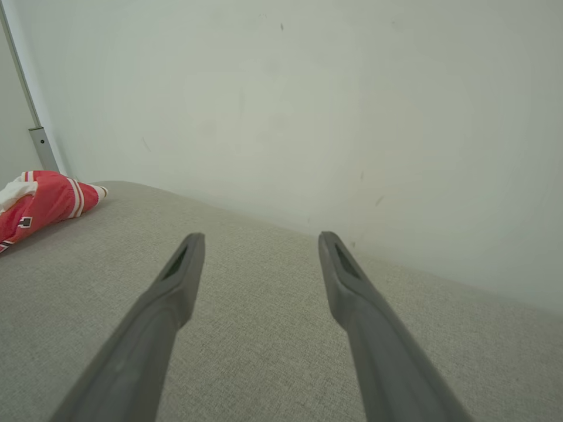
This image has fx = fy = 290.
The camera is separated from the spot at [73, 33] by 668 mm.
Depth comparison of the spot at [132, 128] and the spot at [477, 225]: the farther is the spot at [132, 128].
The vector from the spot at [132, 128] to the spot at [342, 65] has a length of 536 mm.
Measured from the camera, the farther of the spot at [551, 225] and the spot at [132, 160] is the spot at [132, 160].
The photo places the spot at [342, 65] at a depth of 402 mm.
